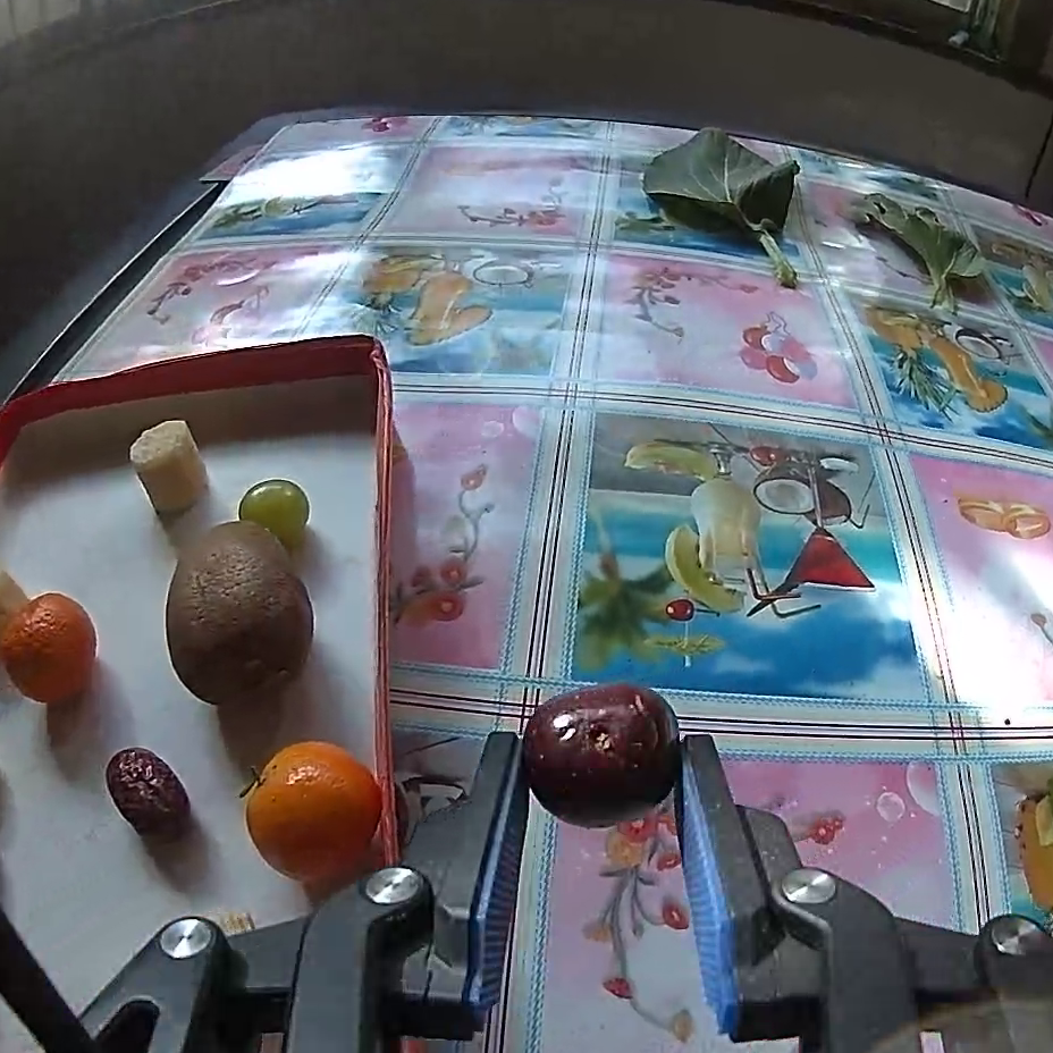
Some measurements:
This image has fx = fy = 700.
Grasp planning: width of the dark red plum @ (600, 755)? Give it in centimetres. 2.6 centimetres
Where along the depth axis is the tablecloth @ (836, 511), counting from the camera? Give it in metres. 0.270 metres
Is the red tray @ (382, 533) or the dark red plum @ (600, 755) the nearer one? the dark red plum
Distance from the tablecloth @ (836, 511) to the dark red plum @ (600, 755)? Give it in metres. 0.195 metres
